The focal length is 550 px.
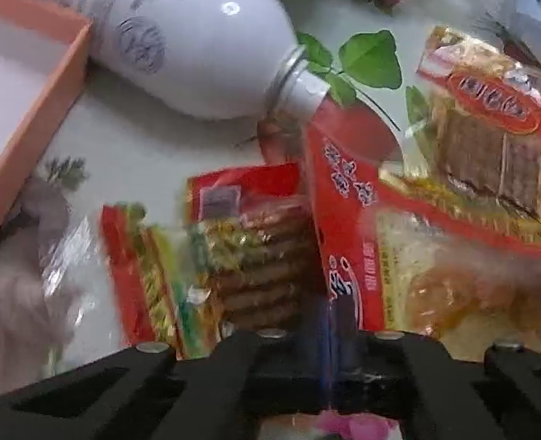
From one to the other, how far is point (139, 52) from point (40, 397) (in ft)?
0.449

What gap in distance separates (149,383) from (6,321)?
0.306 feet

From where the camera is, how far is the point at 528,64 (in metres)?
0.320

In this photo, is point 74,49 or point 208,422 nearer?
point 208,422

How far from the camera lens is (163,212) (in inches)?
7.65

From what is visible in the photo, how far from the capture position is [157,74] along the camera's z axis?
188mm

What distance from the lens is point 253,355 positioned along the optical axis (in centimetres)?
10.0

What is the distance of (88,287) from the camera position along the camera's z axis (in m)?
0.171

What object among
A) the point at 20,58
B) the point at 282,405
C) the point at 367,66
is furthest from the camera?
the point at 367,66

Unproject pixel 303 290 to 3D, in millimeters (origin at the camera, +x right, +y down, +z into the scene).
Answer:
(11, 24, 185)

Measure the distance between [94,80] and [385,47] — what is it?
15.8cm

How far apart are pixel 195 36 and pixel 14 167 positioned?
2.93 inches

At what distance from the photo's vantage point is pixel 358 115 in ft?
0.820

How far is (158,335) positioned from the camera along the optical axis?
16.5cm

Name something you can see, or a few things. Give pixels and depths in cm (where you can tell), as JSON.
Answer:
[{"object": "long red packet", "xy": [343, 197]}, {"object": "yellow-and-clear snack packet", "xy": [471, 278]}, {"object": "white bottle", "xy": [128, 0], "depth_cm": 17.7}]

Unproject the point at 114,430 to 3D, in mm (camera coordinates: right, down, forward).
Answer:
(-23, 31, 74)

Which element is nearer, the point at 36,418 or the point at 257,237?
the point at 36,418

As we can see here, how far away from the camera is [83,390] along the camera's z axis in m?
0.086
